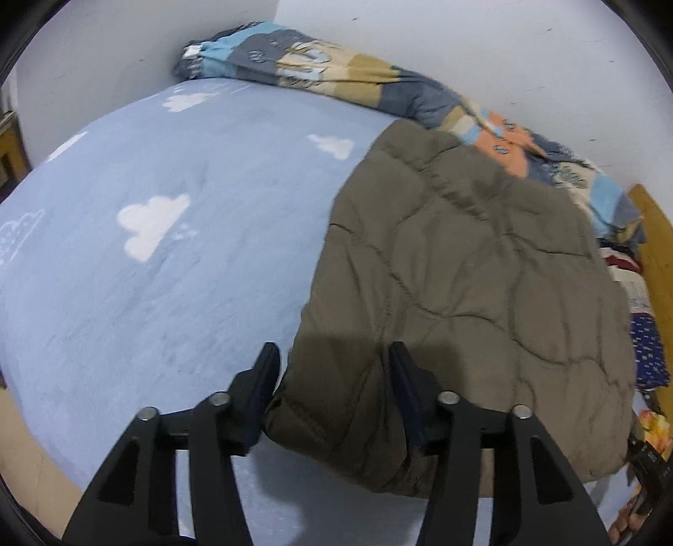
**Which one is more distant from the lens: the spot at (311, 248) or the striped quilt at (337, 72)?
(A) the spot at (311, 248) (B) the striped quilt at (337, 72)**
(B) the striped quilt at (337, 72)

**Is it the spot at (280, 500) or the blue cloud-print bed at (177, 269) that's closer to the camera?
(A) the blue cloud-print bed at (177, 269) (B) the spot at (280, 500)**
(B) the spot at (280, 500)

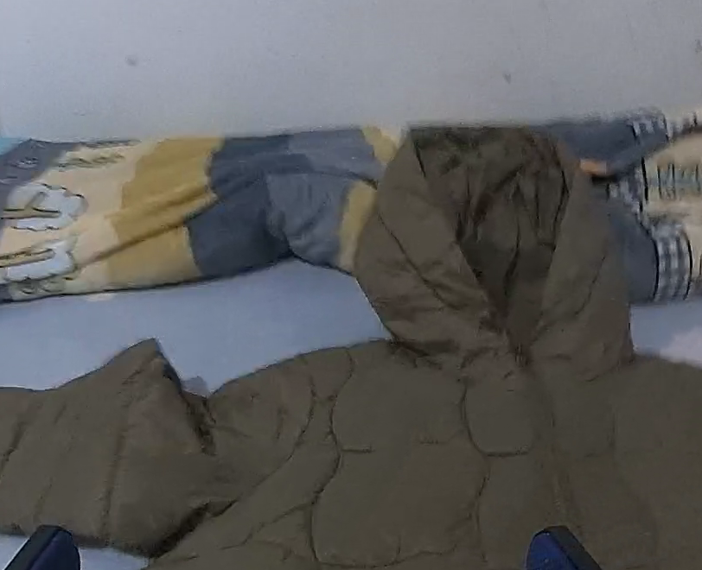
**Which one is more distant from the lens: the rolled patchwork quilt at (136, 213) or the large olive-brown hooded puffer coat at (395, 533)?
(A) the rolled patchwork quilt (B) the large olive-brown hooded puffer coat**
(A) the rolled patchwork quilt

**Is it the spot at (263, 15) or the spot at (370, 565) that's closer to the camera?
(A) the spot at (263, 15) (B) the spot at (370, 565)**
(B) the spot at (370, 565)

